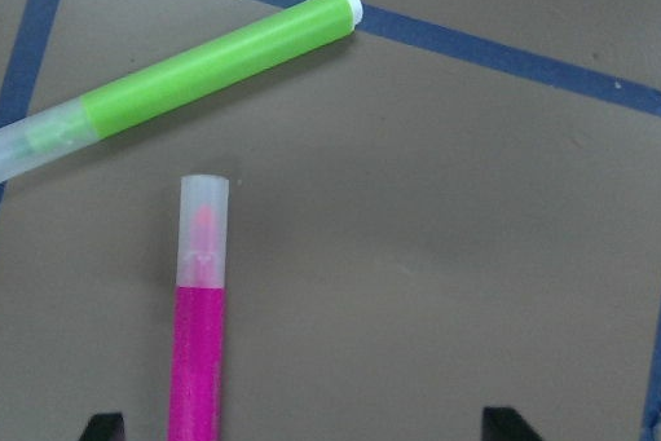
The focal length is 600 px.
In the picture, if the green pen at pixel <311, 23> slid a little to the left, would the sideways gap between the green pen at pixel <311, 23> and the pink pen at pixel <202, 242> widen? No
If the green pen at pixel <311, 23> tows the pink pen at pixel <202, 242> behind it, which way is the pair heading in the image, left or right? Right
If you pan a magnifier downward starting at the photo's top edge, which of the pink pen at pixel <202, 242> or the green pen at pixel <311, 23> does it pass over first? The green pen
